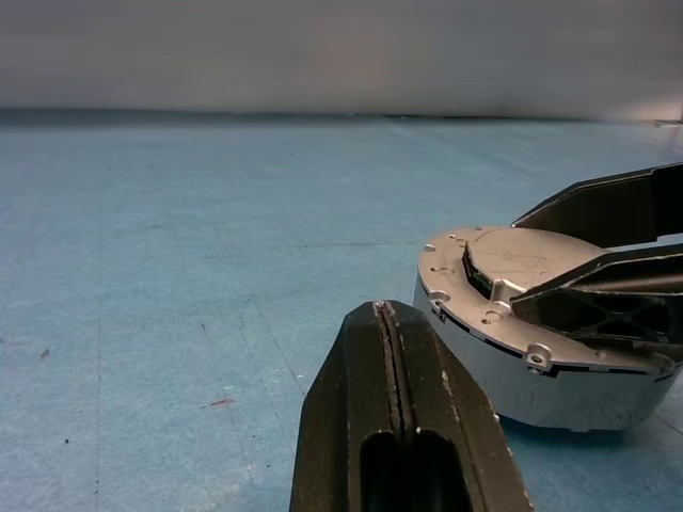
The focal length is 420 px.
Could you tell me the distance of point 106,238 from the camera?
243 mm

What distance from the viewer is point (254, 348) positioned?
0.173 metres

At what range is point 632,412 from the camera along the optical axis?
0.128m

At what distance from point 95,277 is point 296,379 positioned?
4.79 inches

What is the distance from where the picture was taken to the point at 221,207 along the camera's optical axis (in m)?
0.296

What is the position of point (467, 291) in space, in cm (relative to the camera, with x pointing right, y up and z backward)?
(4.4, -1.1, -14.7)

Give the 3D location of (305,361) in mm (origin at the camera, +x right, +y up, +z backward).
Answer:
(-14, -41, -168)

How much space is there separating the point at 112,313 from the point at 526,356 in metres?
0.167

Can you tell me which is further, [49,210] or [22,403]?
[49,210]

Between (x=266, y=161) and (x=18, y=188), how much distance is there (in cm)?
19.1

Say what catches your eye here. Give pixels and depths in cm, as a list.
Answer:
- housing [555, 373]: 12.2 cm

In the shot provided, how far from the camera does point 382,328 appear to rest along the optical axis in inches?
3.22

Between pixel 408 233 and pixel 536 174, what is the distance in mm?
230

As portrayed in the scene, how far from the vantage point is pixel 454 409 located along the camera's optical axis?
0.063 metres

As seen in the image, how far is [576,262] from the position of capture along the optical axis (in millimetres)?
146

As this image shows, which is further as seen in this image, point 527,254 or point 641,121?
point 641,121

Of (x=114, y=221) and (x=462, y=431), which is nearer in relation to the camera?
(x=462, y=431)

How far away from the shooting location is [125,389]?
0.484 ft
